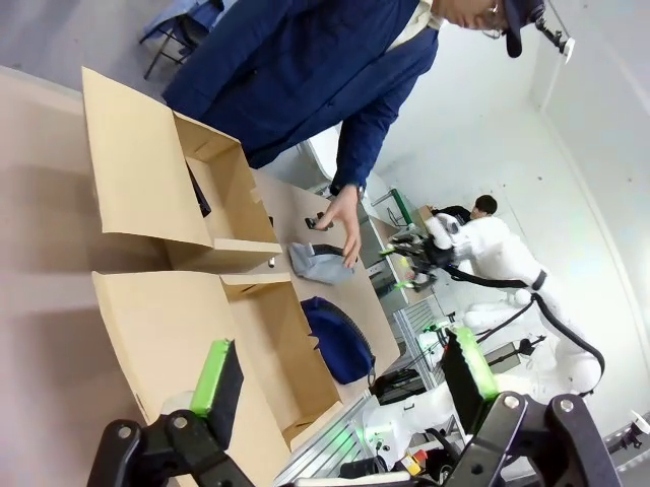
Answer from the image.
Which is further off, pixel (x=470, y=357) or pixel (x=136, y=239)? pixel (x=136, y=239)
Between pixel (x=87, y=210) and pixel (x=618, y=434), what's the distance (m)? 4.180 m
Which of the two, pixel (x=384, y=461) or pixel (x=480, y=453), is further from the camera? pixel (x=384, y=461)
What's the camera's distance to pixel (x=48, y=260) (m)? 0.324 m
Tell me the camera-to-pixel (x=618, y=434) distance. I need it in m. 2.411 m
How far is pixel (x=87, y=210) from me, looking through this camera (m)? 0.401 m
